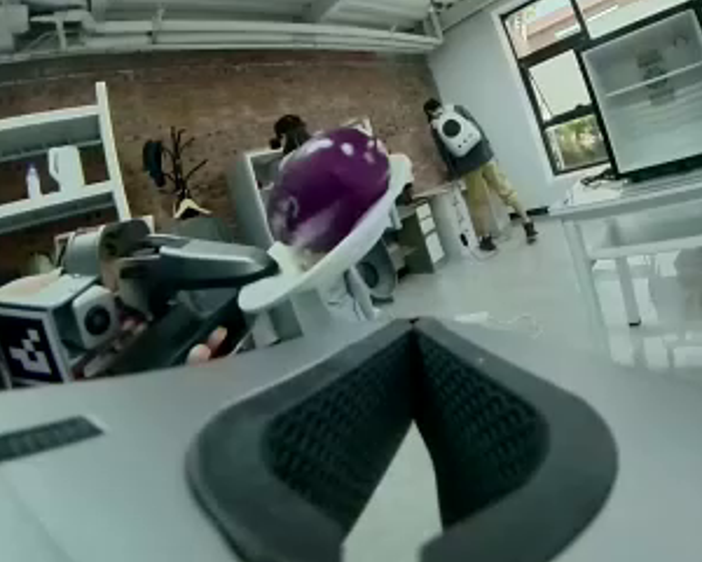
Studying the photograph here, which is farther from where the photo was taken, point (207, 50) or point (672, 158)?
point (207, 50)

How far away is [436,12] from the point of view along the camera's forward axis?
11.382 feet

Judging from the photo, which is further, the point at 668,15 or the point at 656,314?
the point at 656,314

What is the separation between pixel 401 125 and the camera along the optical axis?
3.798 metres

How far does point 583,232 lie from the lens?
3.405ft

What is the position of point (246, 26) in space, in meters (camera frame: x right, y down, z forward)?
(-0.939, -1.938, 2.344)

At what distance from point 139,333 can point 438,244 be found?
3.519 meters

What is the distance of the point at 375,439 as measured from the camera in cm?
10.8

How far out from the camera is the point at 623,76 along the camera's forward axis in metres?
0.860

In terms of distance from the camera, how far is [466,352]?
93mm

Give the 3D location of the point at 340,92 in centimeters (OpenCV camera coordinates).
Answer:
(-16.8, -191.2, 332.3)

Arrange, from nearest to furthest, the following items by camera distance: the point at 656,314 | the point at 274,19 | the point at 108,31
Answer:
the point at 656,314 < the point at 108,31 < the point at 274,19

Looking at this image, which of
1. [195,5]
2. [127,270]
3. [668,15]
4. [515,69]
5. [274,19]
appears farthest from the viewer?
[515,69]

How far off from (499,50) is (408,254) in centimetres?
268.2

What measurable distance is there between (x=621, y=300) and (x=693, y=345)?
1.890 feet

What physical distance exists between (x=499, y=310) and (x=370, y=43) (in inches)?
118.33

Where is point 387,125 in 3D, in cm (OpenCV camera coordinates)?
(37.3, -172.1, 368.8)

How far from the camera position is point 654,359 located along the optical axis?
120.0cm

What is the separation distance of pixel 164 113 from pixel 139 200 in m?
0.688

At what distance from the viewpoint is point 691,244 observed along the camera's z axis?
0.807 m

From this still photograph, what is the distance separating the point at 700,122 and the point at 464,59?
373.3 cm

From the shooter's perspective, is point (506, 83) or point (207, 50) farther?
point (506, 83)

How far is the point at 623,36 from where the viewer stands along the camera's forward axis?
66.8 cm
